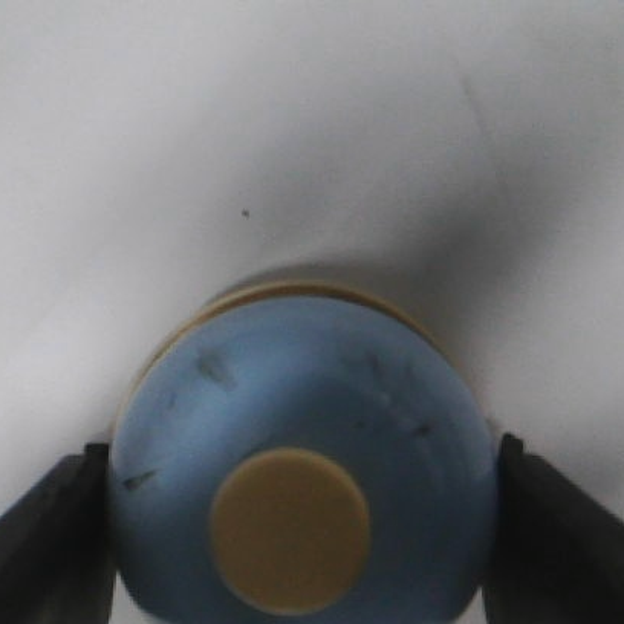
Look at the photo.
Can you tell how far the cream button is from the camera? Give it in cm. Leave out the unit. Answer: 9.1
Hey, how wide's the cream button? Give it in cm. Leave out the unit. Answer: 1.9
